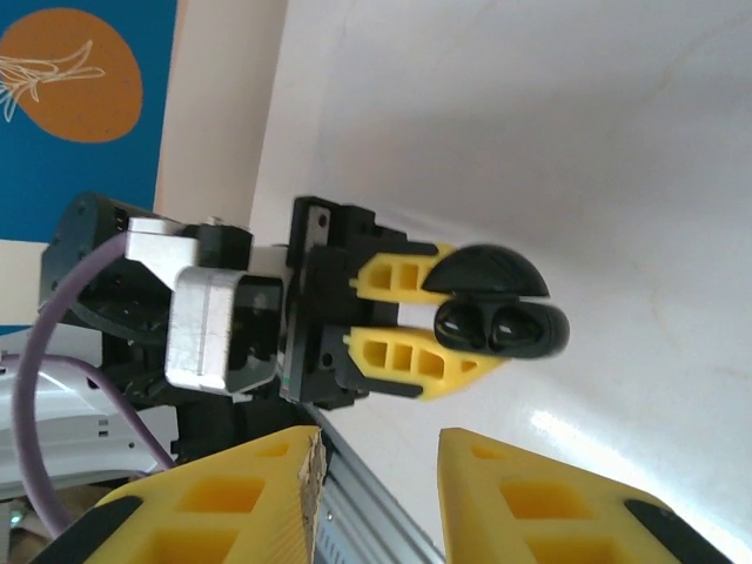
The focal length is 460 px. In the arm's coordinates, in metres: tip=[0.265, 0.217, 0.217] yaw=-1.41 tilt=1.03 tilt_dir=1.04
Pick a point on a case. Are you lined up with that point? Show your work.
Case: pixel (552, 334)
Where the gripper would land if lowered straight down: (721, 384)
Gap right in the image ≈ -0.010 m
Gap up in the image ≈ 0.023 m
Image right, in the arm's axes = (cos(yaw), sin(yaw)) = (cos(-1.41), sin(-1.41)) = (0.160, -0.987)
Image up, in the arm's axes = (-sin(yaw), cos(yaw)) = (0.987, 0.160)
Move = gap right × image right + gap up × image up = -0.010 × (0.160, -0.987) + 0.023 × (0.987, 0.160) = (0.021, 0.014) m
New position = tip + move = (0.265, 0.217) + (0.021, 0.014) = (0.286, 0.231) m
Distance to move = √(0.021² + 0.014²) = 0.025 m
Lined up (within 0.02 m)? 0.025 ≥ 0.02, so no
